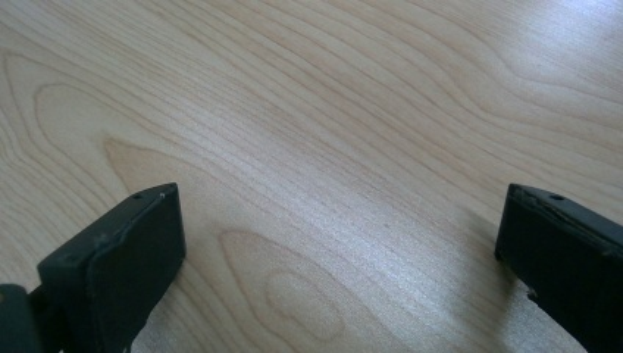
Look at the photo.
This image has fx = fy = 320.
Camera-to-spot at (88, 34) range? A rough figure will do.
139 mm.
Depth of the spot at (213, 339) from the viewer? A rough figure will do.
86 mm.
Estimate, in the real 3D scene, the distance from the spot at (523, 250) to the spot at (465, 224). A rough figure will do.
25 mm.
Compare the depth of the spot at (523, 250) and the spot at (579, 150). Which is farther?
The spot at (579, 150).
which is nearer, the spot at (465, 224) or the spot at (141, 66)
The spot at (465, 224).
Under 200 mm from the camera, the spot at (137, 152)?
Yep.
